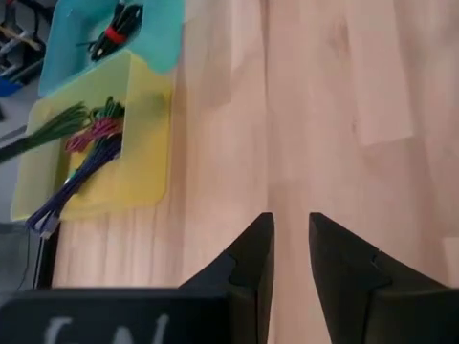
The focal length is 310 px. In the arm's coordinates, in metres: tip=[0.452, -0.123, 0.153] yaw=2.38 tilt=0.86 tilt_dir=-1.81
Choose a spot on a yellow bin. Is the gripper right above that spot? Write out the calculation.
Yellow bin: pixel (126, 185)
Spot straight below the gripper: (382, 263)
Offset right in the picture ≈ -0.234 m
Offset up in the picture ≈ 0.086 m
Picture right, in the arm's axes = (cos(yaw), sin(yaw)) = (cos(2.38), sin(2.38)) = (-0.724, 0.690)
Picture up, in the arm's axes = (-sin(yaw), cos(yaw)) = (-0.690, -0.724)
Move = offset right × picture right + offset up × picture up = -0.234 × (-0.724, 0.690) + 0.086 × (-0.690, -0.724) = (0.110, -0.224) m
Goal = tip + move = (0.452, -0.123) + (0.110, -0.224) = (0.562, -0.347) m
Length of the move = √(0.110² + (-0.224)²) = 0.250 m
Lined up (within 0.02 m)? 0.250 ≥ 0.02, so no
